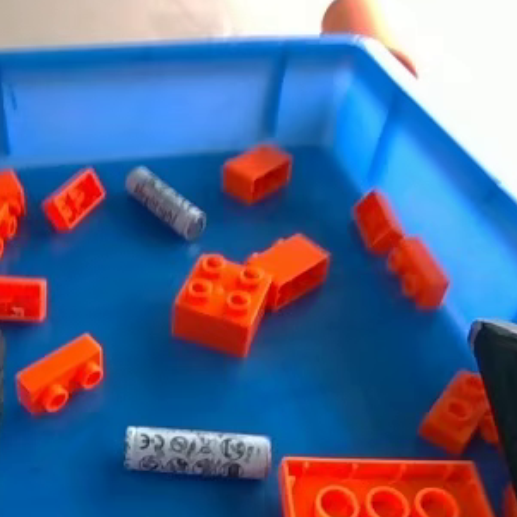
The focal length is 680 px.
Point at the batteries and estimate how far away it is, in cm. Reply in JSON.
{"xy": [198, 452], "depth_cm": 21.5}
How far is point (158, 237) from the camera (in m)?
0.309
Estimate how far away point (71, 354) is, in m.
0.238
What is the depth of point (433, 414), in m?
0.231
